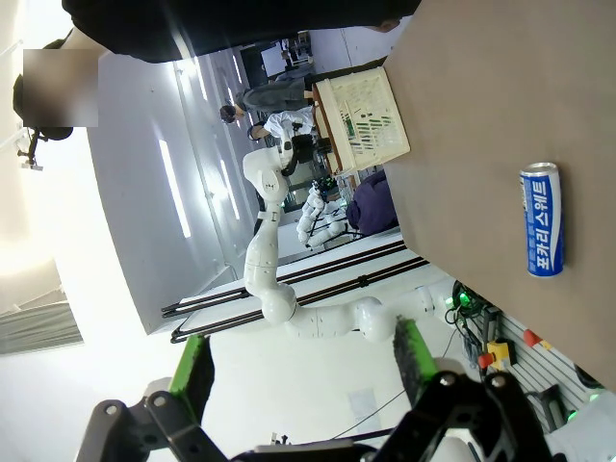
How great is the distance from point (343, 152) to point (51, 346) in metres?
3.396

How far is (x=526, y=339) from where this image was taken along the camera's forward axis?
21.96 inches

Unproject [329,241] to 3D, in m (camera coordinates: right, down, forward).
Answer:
(0.199, 0.038, 3.095)

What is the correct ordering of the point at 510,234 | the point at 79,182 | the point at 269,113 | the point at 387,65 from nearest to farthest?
1. the point at 510,234
2. the point at 387,65
3. the point at 79,182
4. the point at 269,113

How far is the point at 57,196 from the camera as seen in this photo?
2191 millimetres

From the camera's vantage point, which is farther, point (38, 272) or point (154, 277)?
point (38, 272)

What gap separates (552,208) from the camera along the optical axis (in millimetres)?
330

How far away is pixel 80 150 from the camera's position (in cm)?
215.9

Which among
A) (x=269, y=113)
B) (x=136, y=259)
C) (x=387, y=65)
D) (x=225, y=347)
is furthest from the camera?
(x=269, y=113)

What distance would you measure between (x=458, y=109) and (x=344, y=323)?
80.6 centimetres

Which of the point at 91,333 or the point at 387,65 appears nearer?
the point at 387,65

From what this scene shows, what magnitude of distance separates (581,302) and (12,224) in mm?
4558

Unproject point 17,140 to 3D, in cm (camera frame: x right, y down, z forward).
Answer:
(-304.6, -101.8, 257.9)

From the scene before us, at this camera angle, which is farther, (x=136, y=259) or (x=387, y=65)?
(x=136, y=259)

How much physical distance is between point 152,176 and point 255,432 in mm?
2441

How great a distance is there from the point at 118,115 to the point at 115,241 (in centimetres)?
123.4

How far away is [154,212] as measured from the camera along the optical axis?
9.707ft

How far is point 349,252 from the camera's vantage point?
198.3 centimetres

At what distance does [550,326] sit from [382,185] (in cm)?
187.0

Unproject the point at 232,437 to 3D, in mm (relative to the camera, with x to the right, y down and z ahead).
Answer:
(-505, 1349, 2010)

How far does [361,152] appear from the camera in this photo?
0.906 m

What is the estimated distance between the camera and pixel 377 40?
251.7 cm

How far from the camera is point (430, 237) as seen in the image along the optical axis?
952 mm
